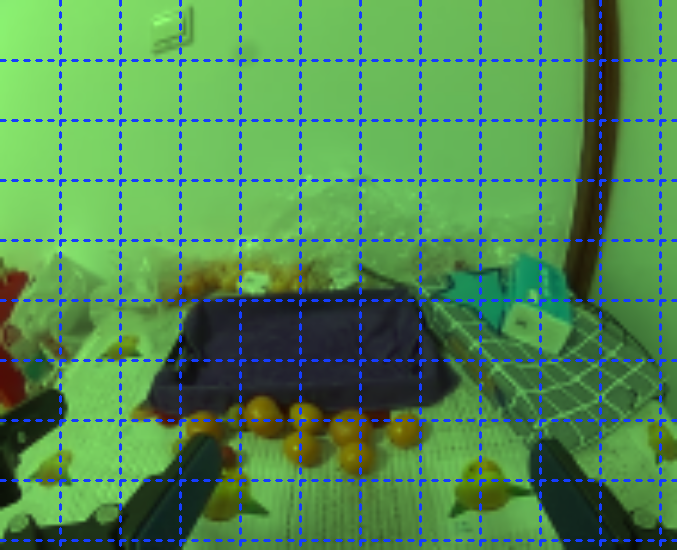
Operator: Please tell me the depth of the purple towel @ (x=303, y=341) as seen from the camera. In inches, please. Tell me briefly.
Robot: The purple towel @ (x=303, y=341) sits about 19.7 inches away.
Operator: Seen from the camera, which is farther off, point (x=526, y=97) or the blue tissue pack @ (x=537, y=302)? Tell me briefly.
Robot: Point (x=526, y=97) is deeper.
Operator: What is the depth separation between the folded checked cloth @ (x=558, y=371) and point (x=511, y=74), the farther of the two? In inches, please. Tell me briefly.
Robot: Around 6.7 inches, I think.
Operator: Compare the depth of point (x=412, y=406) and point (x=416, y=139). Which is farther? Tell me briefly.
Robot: Point (x=416, y=139), by depth.
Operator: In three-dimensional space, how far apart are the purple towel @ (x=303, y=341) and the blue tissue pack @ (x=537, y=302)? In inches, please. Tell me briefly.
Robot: About 12.6 inches, straight-line.
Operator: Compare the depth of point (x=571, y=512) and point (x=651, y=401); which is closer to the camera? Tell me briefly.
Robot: The nearer one is point (x=571, y=512).
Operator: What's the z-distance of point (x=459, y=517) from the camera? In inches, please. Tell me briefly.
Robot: 9.8 inches, roughly.
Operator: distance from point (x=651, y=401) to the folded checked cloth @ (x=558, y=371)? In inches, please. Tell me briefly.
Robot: Straight line: 5.9 inches.
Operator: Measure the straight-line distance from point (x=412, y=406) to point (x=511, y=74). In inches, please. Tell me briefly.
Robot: Around 24.1 inches, point to point.
